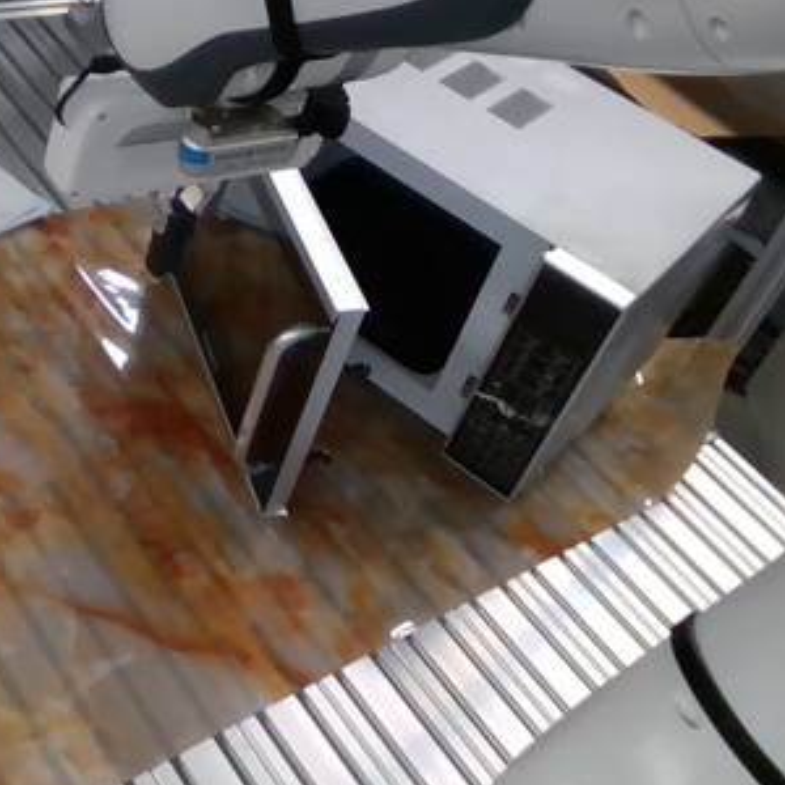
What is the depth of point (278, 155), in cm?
83.3
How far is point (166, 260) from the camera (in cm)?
86.2
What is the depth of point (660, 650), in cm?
51.7
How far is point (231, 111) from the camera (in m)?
0.77
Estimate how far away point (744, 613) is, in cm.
48.2
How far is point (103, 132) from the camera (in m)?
0.73
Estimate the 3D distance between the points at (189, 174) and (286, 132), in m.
0.08
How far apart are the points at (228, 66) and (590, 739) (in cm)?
34.6
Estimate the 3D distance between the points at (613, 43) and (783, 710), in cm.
26.4
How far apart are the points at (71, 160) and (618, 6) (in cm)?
38.7
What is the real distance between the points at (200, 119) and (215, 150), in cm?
4.3
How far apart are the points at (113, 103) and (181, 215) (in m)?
0.13
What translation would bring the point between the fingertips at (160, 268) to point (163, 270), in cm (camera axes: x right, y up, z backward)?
0.3, -0.3, 1.1
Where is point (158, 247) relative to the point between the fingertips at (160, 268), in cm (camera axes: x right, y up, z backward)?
0.0, 1.2, 2.4
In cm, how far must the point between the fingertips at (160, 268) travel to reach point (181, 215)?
5.6
